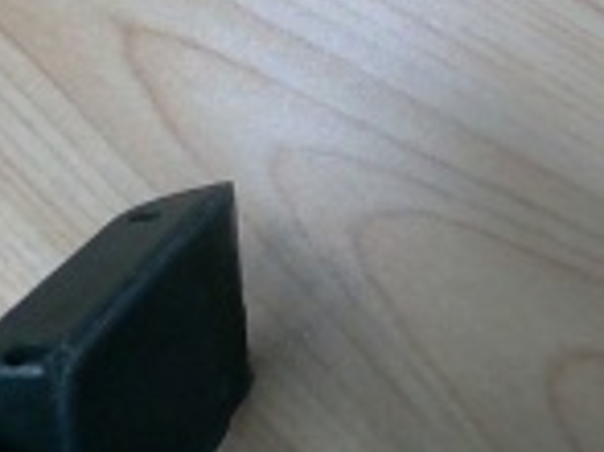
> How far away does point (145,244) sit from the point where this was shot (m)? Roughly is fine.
About 0.08 m
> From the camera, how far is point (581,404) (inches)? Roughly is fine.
About 4 in
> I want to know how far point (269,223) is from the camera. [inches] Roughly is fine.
About 4 in
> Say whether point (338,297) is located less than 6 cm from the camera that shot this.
No
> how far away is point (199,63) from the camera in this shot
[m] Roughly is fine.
About 0.13 m
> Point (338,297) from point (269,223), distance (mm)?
About 14 mm
